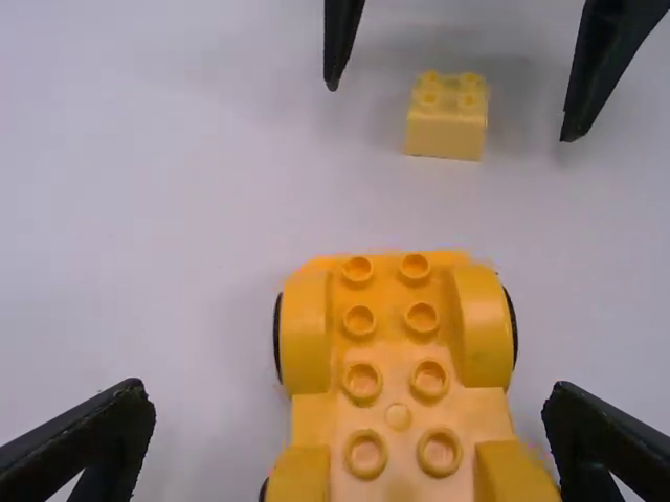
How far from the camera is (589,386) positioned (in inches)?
4.58

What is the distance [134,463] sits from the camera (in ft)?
0.288

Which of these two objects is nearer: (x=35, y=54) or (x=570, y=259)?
(x=570, y=259)

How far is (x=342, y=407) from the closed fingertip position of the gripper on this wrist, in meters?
0.003

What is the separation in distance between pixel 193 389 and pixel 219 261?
48 mm

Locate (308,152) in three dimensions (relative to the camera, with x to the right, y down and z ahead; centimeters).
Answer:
(-1.6, -4.7, 18.6)

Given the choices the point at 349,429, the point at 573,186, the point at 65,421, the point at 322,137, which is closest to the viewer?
the point at 65,421

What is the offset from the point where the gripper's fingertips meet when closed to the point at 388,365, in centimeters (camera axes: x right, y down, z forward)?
(1.1, -0.7, 0.8)

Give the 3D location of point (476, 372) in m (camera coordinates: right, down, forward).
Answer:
(0.031, 0.028, 0.096)

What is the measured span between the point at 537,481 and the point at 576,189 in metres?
0.124

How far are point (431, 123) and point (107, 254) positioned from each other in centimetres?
13.8

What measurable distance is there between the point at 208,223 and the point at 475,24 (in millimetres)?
206

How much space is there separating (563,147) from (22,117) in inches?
10.84

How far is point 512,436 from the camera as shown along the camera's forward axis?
9.1 centimetres

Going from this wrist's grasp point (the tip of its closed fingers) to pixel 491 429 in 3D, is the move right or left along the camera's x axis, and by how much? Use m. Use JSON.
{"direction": "right", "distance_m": 0.033}

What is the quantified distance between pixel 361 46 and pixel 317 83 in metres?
0.045

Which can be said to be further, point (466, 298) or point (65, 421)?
point (466, 298)

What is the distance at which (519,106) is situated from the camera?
0.198 m

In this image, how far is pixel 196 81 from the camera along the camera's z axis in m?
0.231

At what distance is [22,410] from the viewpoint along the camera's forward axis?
4.82 inches

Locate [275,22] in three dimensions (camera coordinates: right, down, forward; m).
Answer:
(-0.045, -0.154, 0.269)

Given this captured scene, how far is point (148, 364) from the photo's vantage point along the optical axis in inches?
5.08

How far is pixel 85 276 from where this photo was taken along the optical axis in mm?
151

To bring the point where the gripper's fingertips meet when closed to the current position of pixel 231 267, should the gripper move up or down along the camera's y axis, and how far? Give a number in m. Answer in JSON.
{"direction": "up", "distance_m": 0.030}

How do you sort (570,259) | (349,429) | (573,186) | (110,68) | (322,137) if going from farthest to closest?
(110,68), (322,137), (573,186), (570,259), (349,429)

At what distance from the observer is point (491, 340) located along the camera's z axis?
96 millimetres

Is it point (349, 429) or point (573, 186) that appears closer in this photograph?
point (349, 429)
